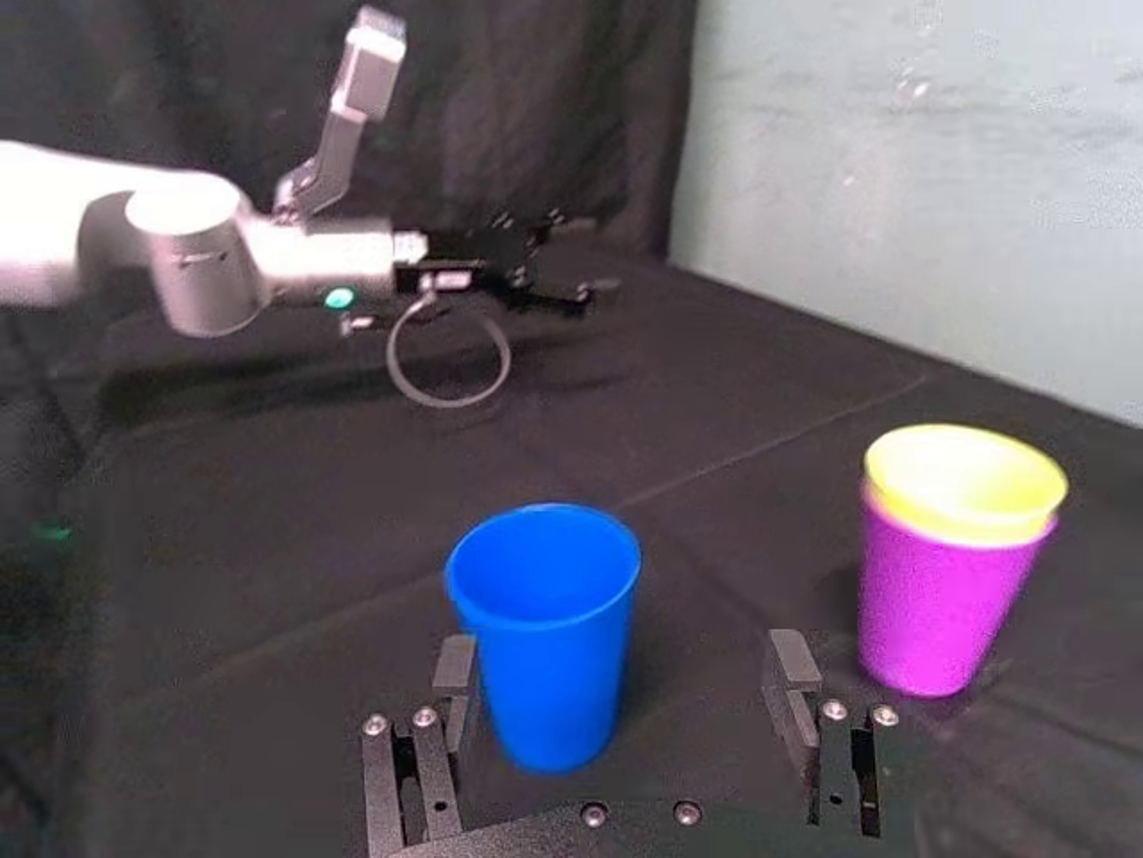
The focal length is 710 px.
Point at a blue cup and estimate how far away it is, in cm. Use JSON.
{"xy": [543, 628], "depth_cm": 21.0}
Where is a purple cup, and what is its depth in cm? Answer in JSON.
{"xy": [938, 599], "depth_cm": 24.7}
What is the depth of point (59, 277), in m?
0.41
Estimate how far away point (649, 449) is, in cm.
45.8
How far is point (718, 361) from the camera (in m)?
0.58
